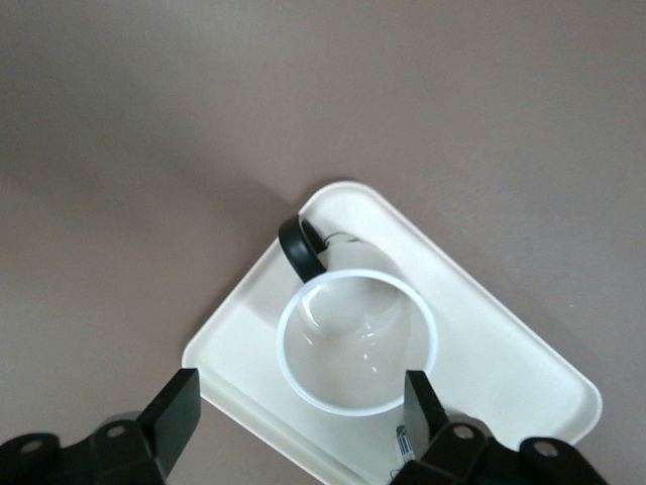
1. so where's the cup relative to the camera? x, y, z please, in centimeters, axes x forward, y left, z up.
31.4, -2.4, -6.5
